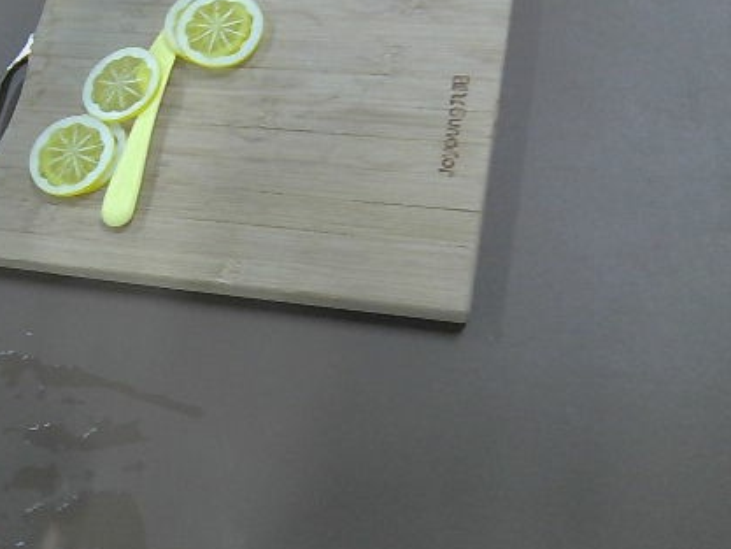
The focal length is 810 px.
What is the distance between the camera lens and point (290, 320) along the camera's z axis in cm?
48.4

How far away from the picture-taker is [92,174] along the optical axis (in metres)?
0.512

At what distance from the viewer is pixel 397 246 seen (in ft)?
1.558

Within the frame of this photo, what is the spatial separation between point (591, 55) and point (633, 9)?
0.042 metres

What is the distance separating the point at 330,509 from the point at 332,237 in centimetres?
15.7

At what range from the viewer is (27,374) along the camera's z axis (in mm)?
493

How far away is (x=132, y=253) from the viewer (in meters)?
0.496

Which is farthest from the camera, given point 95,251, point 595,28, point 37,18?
point 37,18

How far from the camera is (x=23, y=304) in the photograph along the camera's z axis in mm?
512

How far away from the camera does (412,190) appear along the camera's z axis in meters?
0.487

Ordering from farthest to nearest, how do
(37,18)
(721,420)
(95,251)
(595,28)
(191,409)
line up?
(37,18) → (595,28) → (95,251) → (191,409) → (721,420)

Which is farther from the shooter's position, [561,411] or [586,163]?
[586,163]

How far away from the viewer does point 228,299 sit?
494mm

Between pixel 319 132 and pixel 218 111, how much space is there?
0.071m

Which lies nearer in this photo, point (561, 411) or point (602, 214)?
point (561, 411)

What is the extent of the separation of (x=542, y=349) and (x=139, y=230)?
9.98 inches

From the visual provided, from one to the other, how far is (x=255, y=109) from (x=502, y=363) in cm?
22.5

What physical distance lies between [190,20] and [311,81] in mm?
96

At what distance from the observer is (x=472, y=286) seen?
461mm

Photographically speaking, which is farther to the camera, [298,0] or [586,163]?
[298,0]

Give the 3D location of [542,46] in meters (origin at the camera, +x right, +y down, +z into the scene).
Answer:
(0.112, -0.144, 0.532)

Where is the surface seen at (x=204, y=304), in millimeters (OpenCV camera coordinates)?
(-100, 18, 495)

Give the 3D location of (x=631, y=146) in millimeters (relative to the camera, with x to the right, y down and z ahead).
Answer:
(158, -76, 498)
